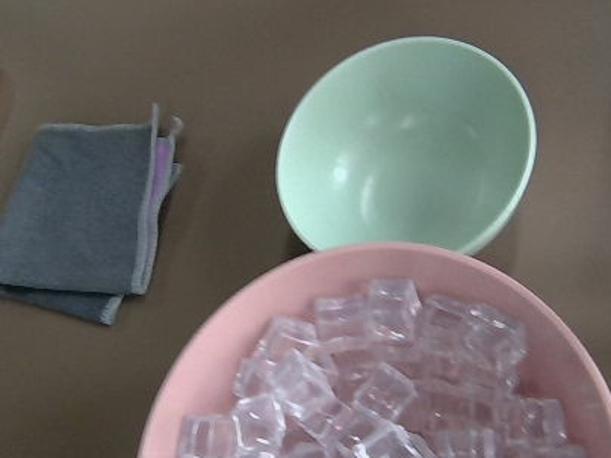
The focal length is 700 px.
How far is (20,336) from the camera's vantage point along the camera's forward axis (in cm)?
48.2

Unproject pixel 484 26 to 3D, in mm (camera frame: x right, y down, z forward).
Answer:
(114, -128, 448)

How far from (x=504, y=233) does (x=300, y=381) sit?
0.148m

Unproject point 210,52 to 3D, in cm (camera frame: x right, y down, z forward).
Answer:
(-6.8, -12.7, 51.8)

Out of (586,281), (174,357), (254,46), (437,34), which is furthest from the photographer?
(254,46)

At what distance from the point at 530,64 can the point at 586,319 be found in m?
0.164

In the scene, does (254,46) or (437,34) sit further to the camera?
(254,46)

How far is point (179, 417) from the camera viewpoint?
0.320 m

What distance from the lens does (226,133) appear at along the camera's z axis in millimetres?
484

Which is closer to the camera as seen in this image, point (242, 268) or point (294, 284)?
point (294, 284)

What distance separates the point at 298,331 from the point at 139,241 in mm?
169

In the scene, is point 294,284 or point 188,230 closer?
point 294,284

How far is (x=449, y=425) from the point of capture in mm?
331

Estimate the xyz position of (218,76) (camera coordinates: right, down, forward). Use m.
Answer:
(-0.061, -0.108, 0.507)

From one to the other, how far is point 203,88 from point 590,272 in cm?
29.2

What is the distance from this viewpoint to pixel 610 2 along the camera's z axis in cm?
42.4

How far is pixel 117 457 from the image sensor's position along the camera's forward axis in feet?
1.380

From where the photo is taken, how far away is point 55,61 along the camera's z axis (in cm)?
57.4

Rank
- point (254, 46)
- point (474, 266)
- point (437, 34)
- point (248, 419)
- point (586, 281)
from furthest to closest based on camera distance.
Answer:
point (254, 46)
point (437, 34)
point (586, 281)
point (248, 419)
point (474, 266)

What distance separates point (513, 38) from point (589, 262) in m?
0.154

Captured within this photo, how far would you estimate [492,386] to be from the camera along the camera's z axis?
31.9 centimetres

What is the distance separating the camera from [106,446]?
0.426 metres

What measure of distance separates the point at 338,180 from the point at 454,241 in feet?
0.249
